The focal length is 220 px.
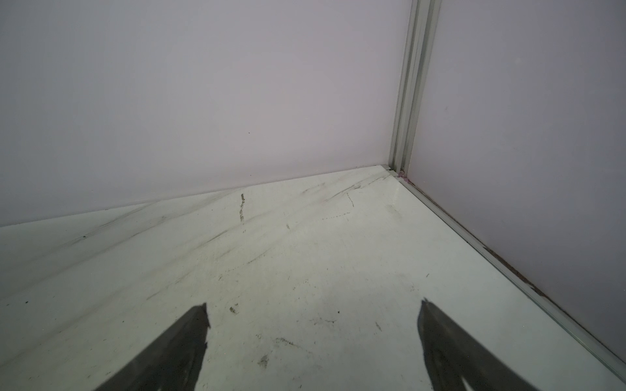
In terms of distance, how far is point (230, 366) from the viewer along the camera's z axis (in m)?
0.178

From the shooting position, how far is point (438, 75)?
360 millimetres

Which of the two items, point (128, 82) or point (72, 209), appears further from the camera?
point (72, 209)

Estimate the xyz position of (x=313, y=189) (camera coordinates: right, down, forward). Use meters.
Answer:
(0.007, 0.000, 0.386)

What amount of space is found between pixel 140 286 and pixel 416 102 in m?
0.488

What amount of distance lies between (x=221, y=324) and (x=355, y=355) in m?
0.123

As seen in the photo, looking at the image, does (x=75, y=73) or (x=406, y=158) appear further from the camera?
(x=406, y=158)

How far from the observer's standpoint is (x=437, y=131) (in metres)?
0.382

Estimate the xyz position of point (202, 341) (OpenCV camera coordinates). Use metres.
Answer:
(-0.045, 0.060, 0.091)

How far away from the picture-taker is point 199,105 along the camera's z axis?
0.348 m

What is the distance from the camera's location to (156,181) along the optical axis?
387 mm

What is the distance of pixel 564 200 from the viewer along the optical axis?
0.232 m

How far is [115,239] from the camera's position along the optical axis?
30.1 cm

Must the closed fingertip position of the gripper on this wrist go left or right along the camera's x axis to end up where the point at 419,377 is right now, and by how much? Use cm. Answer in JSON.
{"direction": "right", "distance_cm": 8.5}

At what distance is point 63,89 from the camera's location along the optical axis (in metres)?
0.299

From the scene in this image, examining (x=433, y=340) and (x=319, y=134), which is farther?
(x=319, y=134)

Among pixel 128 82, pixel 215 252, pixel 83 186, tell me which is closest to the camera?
pixel 215 252

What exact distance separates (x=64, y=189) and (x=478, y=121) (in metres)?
0.646

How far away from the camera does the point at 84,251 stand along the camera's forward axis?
28.5 cm

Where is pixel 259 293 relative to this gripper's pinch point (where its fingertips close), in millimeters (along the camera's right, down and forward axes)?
(-52, 51, 134)

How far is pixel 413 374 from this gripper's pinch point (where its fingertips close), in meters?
0.138

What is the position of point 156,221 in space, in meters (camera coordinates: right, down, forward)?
(-0.230, 0.045, 0.330)

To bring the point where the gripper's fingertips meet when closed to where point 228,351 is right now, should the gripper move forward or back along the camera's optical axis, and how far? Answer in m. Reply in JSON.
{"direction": "forward", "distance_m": 0.091}

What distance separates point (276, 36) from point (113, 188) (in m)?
0.359

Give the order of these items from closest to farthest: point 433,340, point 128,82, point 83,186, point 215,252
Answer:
point 433,340 → point 215,252 → point 128,82 → point 83,186

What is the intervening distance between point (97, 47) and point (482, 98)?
518 millimetres

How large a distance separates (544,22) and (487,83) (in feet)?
0.230
